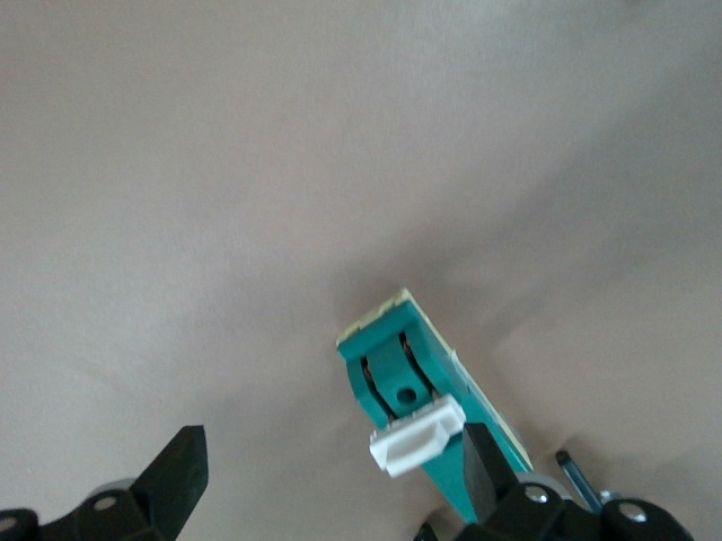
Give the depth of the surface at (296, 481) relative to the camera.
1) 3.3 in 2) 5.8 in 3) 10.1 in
3
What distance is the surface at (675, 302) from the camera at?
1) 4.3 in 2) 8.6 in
2
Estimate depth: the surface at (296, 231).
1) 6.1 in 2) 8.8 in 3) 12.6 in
2
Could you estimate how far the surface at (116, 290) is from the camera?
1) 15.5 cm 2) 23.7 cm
2
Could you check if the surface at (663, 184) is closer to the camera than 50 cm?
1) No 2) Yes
2
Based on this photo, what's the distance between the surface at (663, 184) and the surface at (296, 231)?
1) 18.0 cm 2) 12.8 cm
1
